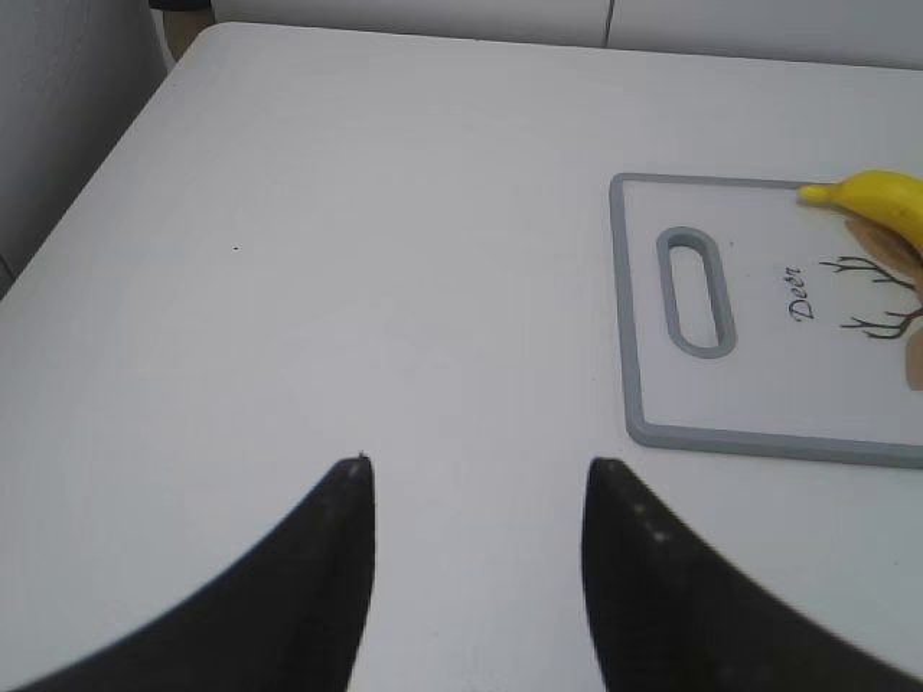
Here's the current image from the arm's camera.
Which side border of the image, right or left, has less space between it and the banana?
right
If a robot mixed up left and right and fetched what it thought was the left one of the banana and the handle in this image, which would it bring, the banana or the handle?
the banana
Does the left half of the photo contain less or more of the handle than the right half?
less
